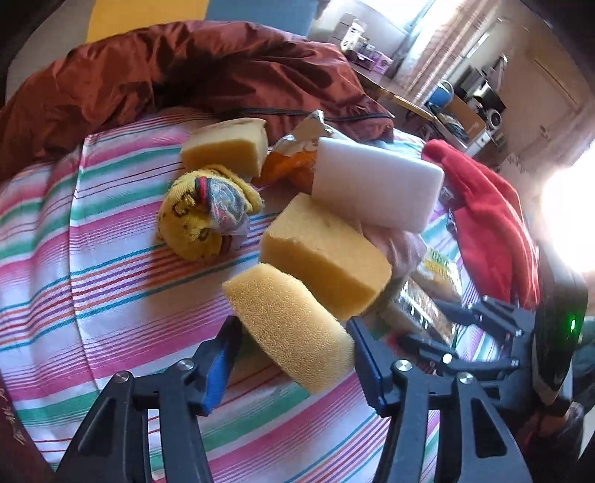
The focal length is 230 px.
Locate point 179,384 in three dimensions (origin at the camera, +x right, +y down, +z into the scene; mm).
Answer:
(-38, 42, 61)

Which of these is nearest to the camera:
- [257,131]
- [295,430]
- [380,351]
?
[380,351]

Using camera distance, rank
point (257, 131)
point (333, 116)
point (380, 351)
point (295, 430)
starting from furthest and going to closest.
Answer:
point (333, 116)
point (257, 131)
point (295, 430)
point (380, 351)

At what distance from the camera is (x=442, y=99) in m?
1.167

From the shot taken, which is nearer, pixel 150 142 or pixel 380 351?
pixel 380 351

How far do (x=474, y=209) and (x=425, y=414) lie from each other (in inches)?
14.91

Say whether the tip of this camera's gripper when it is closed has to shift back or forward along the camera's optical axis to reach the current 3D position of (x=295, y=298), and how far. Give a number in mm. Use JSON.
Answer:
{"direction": "back", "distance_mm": 39}

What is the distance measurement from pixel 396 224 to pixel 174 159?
196 millimetres

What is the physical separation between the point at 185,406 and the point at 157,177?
17.5 centimetres

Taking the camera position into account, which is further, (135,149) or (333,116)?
(333,116)

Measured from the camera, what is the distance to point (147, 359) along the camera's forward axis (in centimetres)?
10.3

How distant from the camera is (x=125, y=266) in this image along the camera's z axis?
0.394 ft

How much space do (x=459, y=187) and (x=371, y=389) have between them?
399 millimetres

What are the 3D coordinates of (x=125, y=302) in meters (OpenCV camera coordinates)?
(-0.102, 0.026, 0.111)

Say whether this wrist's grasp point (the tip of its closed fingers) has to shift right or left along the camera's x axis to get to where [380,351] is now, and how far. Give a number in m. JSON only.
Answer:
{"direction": "right", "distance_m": 0.035}

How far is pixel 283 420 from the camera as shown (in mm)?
115

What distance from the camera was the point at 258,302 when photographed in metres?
0.087

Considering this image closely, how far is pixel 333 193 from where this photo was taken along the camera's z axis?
0.498 ft

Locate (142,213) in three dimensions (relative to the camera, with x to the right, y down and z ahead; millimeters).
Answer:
(-110, -34, 140)

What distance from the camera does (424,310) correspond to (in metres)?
0.173

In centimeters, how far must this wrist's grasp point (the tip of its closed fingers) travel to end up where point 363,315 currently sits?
7.0

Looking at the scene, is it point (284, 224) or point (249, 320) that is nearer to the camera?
point (249, 320)

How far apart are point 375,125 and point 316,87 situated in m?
0.104

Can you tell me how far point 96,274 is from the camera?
0.356ft

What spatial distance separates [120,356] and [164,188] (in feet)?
0.421

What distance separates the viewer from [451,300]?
0.694ft

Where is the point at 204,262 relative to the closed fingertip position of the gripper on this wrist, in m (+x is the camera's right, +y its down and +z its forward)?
(-0.058, -0.033, 0.014)
